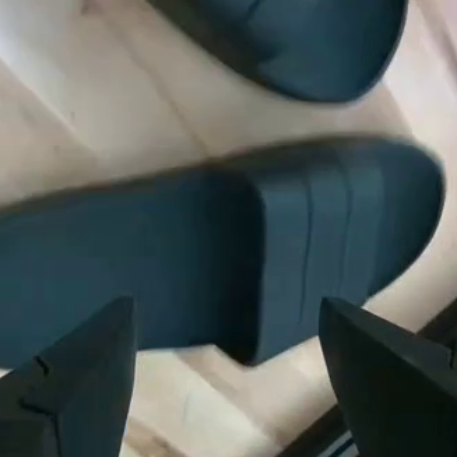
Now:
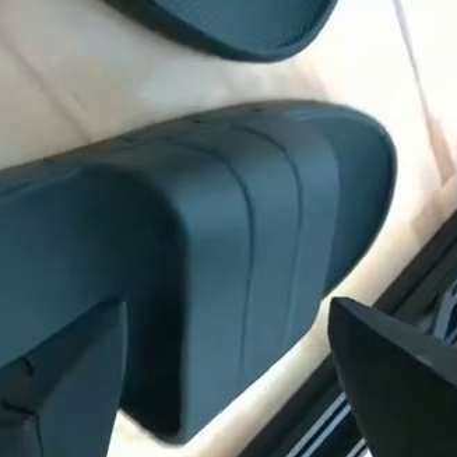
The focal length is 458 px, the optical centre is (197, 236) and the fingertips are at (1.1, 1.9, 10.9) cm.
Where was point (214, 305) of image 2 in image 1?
[280, 278]
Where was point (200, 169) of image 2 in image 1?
[280, 174]
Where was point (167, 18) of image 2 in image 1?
[268, 78]
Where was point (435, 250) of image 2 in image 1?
out of view
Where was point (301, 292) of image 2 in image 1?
[347, 288]
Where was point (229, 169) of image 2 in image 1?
[300, 175]
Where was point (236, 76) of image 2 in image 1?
[318, 115]
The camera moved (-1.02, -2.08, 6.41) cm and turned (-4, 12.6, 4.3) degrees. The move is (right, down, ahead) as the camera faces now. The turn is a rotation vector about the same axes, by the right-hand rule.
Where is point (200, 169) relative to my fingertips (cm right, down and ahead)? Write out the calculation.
In image 1: (280, 174)
Lens distortion: small
With the camera's turn undone = (280, 174) rotated by (4, -12.6, -4.3) degrees = (173, 140)
Shift in y = 140 − 169 = -29 px
Pixels from centre = 140 − 236 = -96 px
Depth = (focal length × move down − pixels from centre × move ahead) ÷ shift = (458 × (-2.08) − (-96) × 6.41) ÷ (-29) = (-952.64 − (-615.36)) ÷ (-29) = -337.28 ÷ (-29) = 11.6 cm
Right of the camera = (x − centre x) × depth ÷ focal length = (200 − 197) × 11.6 ÷ 458 = 0.1 cm
Down from the camera = (y − centre y) × depth ÷ focal length = (169 − 236) × 11.6 ÷ 458 = -1.7 cm
From the fingertips = (right, down, depth) − fingertips = (0.1, -1.7, 11.6) − (1.1, 1.9, 10.9) = (-1.0, -3.6, 0.7) cm
Is that point where the fingertips would close? no
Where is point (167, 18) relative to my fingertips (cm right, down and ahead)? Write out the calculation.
In image 1: (268, 78)
Lens distortion: small
With the camera's turn undone = (268, 78) rotated by (4, -12.6, -4.3) degrees = (154, 41)
Shift in y = 41 − 18 = 23 px
Pixels from centre = 41 − 236 = -195 px
Depth = (focal length × move down − pixels from centre × move ahead) ÷ shift = (458 × (-2.08) − (-195) × 6.41) ÷ 23 = (-952.64 − (-1249.95)) ÷ 23 = 297.31 ÷ 23 = 12.9 cm
Right of the camera = (x − centre x) × depth ÷ focal length = (167 − 197) × 12.9 ÷ 458 = -0.8 cm
Down from the camera = (y − centre y) × depth ÷ focal length = (18 − 236) × 12.9 ÷ 458 = -6.1 cm
From the fingertips = (right, down, depth) − fingertips = (-0.8, -6.1, 12.9) − (1.1, 1.9, 10.9) = (-1.9, -8.0, 2.0) cm
Is that point where the fingertips would close? no
